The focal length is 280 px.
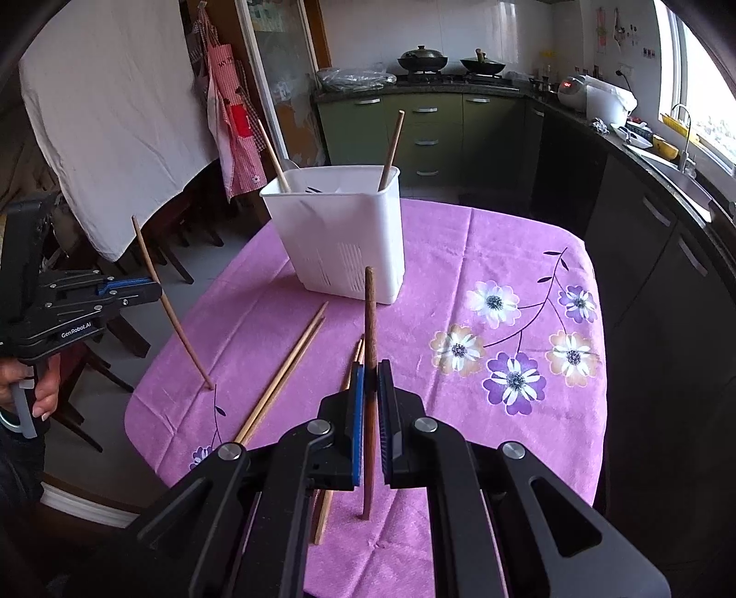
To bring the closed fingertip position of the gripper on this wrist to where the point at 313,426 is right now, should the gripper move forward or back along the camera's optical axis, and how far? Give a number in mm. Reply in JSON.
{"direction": "back", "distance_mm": 51}

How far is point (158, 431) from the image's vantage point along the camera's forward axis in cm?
27.8

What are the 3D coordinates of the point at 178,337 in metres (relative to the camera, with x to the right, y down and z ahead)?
(-0.298, 0.055, 0.380)

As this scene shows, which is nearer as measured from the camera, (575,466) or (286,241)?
(575,466)

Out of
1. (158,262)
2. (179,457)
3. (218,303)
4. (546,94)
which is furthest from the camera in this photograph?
(158,262)

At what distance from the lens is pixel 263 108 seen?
38.70 inches

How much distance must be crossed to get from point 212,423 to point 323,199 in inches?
11.19

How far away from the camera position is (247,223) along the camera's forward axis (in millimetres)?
2033

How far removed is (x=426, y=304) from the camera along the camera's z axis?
1.154ft

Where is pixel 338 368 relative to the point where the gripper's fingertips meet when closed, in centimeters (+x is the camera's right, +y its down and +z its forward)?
(-3.2, 3.7, 18.4)

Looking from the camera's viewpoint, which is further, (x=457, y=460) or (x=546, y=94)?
(x=546, y=94)

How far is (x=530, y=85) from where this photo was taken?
4.149 feet

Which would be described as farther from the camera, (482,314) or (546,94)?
(546,94)

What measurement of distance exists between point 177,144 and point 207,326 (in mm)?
1011

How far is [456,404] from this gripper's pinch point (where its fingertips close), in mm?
175

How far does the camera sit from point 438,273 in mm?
384

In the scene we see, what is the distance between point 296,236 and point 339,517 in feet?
0.99

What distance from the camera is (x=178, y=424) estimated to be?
28.5cm

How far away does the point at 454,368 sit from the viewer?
0.954ft

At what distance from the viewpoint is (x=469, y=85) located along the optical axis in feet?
4.00

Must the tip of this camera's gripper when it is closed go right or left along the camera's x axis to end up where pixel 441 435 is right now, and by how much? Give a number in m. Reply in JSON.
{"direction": "right", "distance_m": 0.021}

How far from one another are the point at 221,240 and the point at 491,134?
202.2 centimetres

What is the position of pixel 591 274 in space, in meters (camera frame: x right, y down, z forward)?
(0.354, -0.045, 0.337)

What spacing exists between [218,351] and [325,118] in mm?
1707

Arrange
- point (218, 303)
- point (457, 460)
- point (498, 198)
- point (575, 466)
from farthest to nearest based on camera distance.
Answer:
point (498, 198), point (218, 303), point (575, 466), point (457, 460)

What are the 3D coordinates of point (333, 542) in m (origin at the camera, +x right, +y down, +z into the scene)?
(-0.030, 0.219, 0.190)

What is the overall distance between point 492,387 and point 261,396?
258 mm
